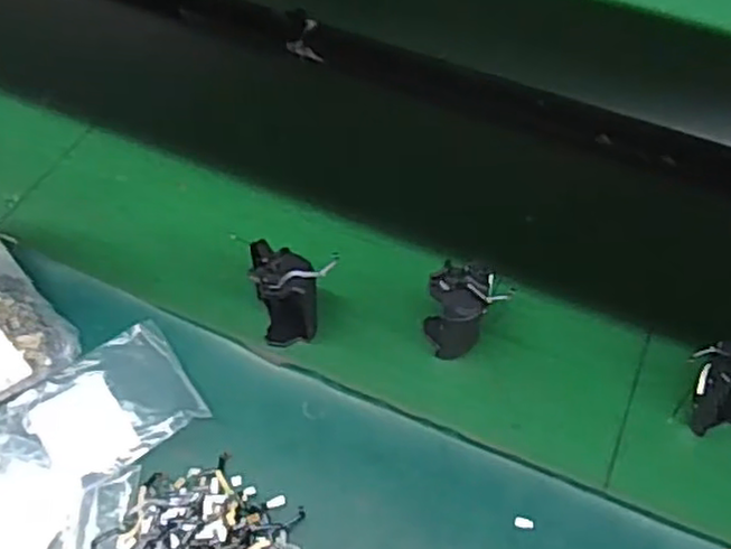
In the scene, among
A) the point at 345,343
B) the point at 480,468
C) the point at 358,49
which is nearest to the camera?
the point at 480,468

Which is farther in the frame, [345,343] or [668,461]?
[345,343]

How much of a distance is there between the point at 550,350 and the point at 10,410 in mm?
368

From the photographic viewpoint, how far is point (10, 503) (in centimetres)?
47.6

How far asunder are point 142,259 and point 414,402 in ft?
0.784

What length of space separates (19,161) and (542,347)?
1.540 feet

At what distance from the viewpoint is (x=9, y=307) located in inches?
20.17

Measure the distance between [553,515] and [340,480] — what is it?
0.136 metres

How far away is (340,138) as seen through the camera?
0.747 m

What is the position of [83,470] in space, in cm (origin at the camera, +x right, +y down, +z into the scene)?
(-17.7, 12.3, 48.7)

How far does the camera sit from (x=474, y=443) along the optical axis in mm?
489

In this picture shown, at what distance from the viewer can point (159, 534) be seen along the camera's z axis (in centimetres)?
45.9

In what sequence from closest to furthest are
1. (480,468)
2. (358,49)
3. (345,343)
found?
(480,468) → (345,343) → (358,49)

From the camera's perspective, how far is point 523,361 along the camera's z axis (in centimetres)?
53.1

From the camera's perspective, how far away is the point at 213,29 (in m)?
0.768

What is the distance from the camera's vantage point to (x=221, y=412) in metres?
0.505

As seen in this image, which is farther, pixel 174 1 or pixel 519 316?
pixel 174 1

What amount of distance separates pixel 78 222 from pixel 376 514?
0.334m

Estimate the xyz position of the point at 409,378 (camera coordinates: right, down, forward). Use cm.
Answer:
(3.1, 7.3, 53.0)

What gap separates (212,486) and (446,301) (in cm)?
18.9

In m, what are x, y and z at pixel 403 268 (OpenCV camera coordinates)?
(0.030, -0.005, 0.581)

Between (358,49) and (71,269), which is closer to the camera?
(71,269)

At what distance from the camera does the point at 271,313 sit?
562mm
